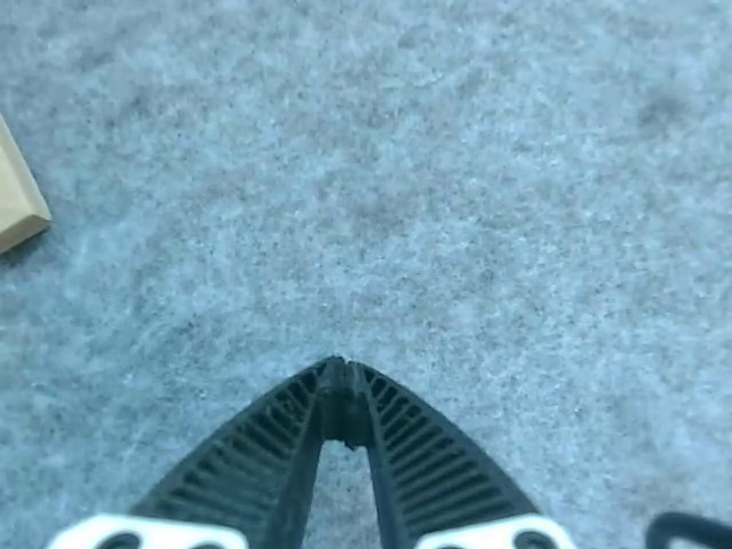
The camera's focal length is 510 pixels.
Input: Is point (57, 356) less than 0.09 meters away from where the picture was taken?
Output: No.
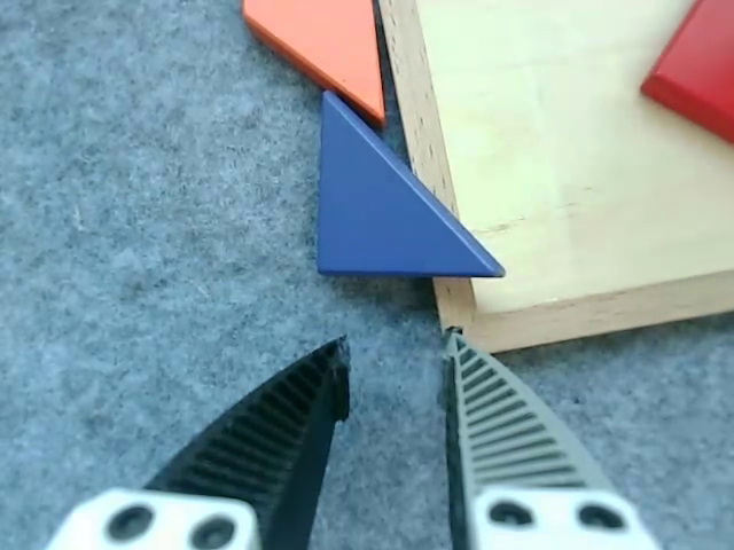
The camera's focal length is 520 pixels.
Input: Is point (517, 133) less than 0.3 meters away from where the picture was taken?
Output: Yes.
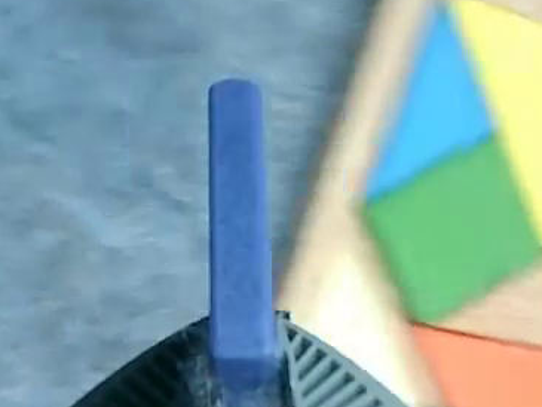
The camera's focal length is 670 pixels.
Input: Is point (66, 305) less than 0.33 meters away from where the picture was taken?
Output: Yes.
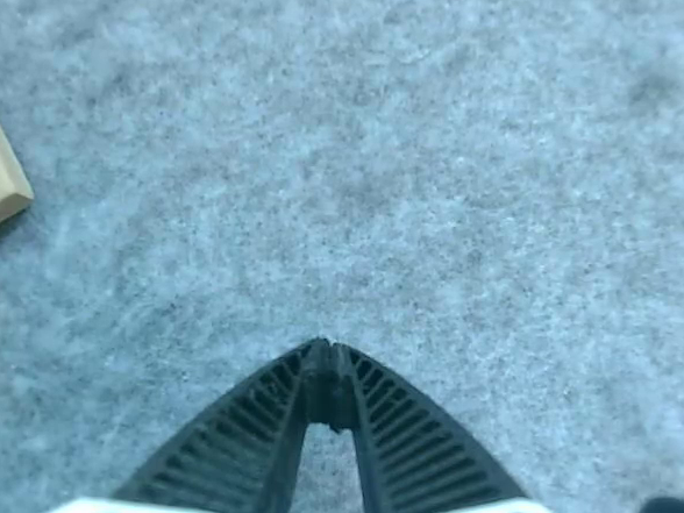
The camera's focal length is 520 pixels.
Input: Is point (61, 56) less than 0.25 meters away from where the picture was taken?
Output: Yes.
